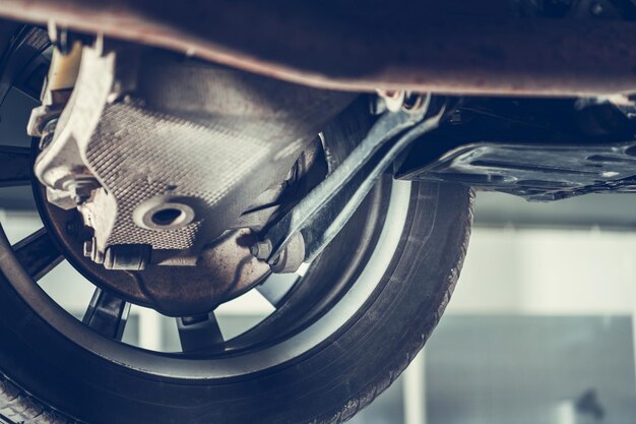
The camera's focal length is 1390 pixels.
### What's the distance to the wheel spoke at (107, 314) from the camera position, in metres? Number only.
1.57

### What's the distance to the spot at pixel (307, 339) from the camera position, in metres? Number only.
1.50

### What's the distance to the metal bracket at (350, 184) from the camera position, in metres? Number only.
1.35

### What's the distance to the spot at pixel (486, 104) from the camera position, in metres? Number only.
1.28

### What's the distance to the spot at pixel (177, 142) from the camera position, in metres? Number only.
1.21

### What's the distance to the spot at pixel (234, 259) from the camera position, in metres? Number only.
1.51

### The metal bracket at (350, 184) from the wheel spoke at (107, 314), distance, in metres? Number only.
0.38

